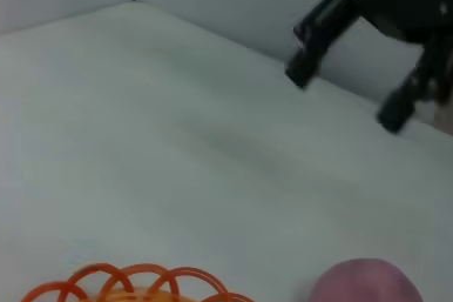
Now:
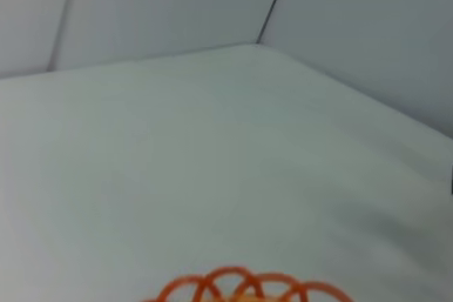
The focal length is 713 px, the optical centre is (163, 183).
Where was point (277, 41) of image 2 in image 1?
out of view
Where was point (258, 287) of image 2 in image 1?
[126, 281]
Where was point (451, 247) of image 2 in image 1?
[328, 197]
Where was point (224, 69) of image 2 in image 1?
[99, 34]
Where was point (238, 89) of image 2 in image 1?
[114, 54]
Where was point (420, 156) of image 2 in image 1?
[299, 105]
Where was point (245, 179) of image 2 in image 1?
[122, 154]
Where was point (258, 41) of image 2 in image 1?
out of view
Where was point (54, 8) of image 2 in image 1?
out of view
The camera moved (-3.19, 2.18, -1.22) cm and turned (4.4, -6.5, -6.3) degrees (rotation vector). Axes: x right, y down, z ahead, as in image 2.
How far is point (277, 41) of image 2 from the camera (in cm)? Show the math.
Match in image 1: out of view, so can't triangulate
Depth ~ 86.8 cm
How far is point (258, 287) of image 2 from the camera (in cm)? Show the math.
Match in image 1: (126, 281)
Lens distortion: small
Without the rotation = (126, 281) rotated by (-4.4, 6.5, 6.3) degrees = (193, 337)
Parallax in x = 193 - 258 = -65 px
Pixels from centre = 193 - 163 = 30 px
Depth = (focal length * move right - pixels from centre * move ahead) / parallax = (713 * (-3.19) - 30 * (-1.22)) / (-65) = (-2274.47 - (-36.6)) / (-65) = -2237.87 / (-65) = 34.4 cm
